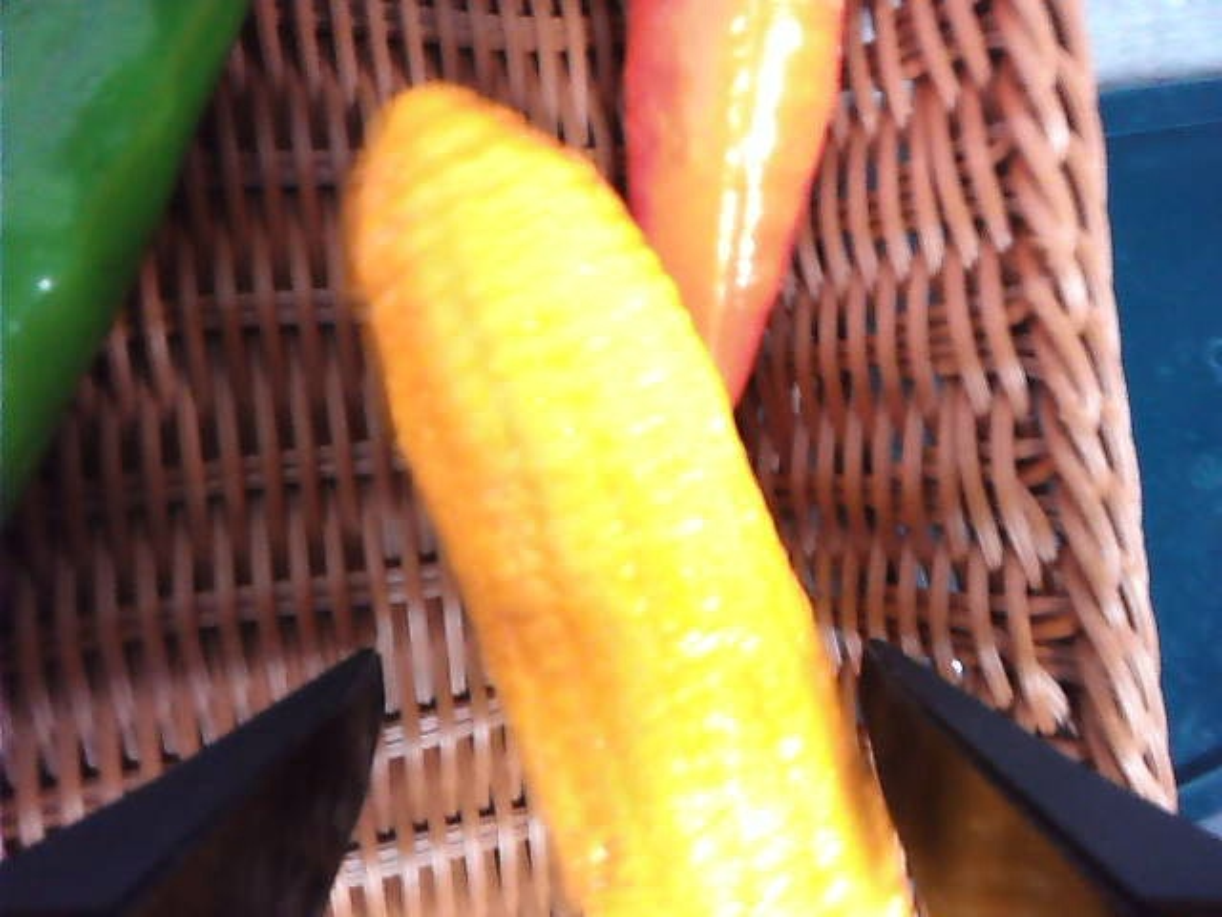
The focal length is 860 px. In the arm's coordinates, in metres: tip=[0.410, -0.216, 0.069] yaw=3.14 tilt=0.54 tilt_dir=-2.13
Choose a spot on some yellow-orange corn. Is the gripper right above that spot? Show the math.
Yellow-orange corn: pixel (594, 575)
Where the gripper would land: (632, 667)
Offset right in the image ~ -0.008 m
Offset up in the image ~ 0.013 m
Image right, in the arm's axes = (cos(yaw), sin(yaw)) = (cos(3.14), sin(3.14)) = (-1.000, 0.002)
Image up, in the arm's axes = (-sin(yaw), cos(yaw)) = (-0.002, -1.000)
Move = offset right * image right + offset up * image up = -0.008 * (-1.000, 0.002) + 0.013 * (-0.002, -1.000) = (0.008, -0.013) m
Target = tip + move = (0.410, -0.216) + (0.008, -0.013) = (0.418, -0.229) m
Distance to move = sqrt(0.008**2 + (-0.013)**2) = 0.015 m
Lined up (within 0.02 m)? 0.015 < 0.02, so yes
